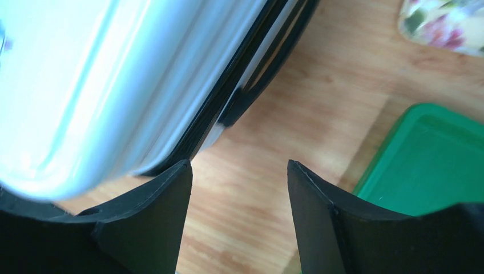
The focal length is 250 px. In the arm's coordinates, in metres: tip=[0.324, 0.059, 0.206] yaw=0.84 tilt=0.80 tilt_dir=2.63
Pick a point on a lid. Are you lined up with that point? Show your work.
Lid: pixel (424, 175)
Spot straight below the gripper: (267, 134)
Gap right in the picture ~ 0.192 m
Gap up in the picture ~ -0.048 m
Picture right, in the arm's axes = (cos(yaw), sin(yaw)) = (cos(0.84), sin(0.84)) = (0.667, 0.745)
Picture up, in the arm's axes = (-sin(yaw), cos(yaw)) = (-0.745, 0.667)
Move = gap right * picture right + gap up * picture up = 0.192 * (0.667, 0.745) + (-0.048) * (-0.745, 0.667) = (0.164, 0.111) m
Goal = tip + move = (0.324, 0.059) + (0.164, 0.111) = (0.488, 0.170) m
Distance to move = sqrt(0.164**2 + 0.111**2) = 0.198 m
Lined up (within 0.02 m)? 0.198 >= 0.02, so no
